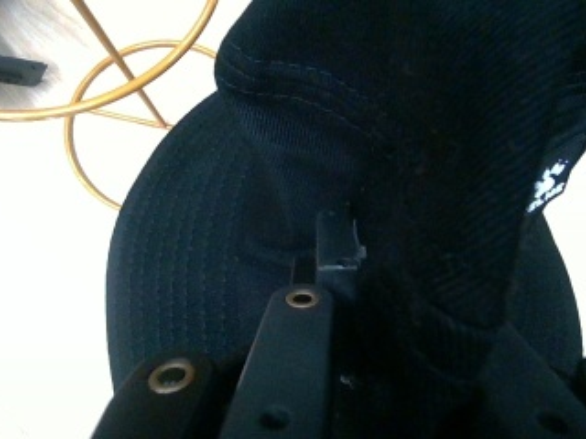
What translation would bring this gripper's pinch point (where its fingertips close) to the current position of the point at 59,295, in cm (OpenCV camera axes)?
(-19.7, 5.1, 20.8)

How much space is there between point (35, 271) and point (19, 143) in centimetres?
10.9

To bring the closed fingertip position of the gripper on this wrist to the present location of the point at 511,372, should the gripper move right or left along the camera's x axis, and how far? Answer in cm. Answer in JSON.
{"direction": "right", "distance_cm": 1.8}

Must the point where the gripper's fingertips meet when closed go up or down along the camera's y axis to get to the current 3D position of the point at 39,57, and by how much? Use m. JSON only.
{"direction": "up", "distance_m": 0.149}

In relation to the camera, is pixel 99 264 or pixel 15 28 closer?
pixel 99 264

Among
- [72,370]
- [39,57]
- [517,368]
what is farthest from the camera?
[39,57]

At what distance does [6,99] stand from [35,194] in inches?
3.45

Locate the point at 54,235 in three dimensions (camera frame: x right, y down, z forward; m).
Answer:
(-0.191, 0.013, 0.328)

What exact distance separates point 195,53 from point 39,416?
31.6 centimetres

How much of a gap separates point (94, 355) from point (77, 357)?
12 mm

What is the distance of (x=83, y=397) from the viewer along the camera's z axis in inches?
12.01

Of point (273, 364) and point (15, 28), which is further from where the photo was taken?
point (15, 28)

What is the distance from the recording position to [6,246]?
0.33 m

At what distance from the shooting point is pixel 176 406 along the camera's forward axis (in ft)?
0.18

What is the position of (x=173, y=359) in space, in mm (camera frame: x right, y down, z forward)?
(-19, 22, 64)

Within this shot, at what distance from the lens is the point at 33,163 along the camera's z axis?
1.111 ft

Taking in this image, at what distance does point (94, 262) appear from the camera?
324mm

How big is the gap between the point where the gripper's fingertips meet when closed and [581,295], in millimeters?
326

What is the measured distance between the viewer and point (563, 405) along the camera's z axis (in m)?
0.05

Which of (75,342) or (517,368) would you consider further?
(75,342)

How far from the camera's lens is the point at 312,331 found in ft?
0.22

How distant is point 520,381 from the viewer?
0.06m

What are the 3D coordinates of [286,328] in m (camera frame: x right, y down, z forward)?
(-0.001, 0.019, 0.068)

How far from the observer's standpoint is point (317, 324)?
0.227ft

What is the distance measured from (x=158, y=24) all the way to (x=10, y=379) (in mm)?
315

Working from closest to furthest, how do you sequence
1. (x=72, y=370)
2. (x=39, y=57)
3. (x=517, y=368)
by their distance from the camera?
(x=517, y=368), (x=72, y=370), (x=39, y=57)
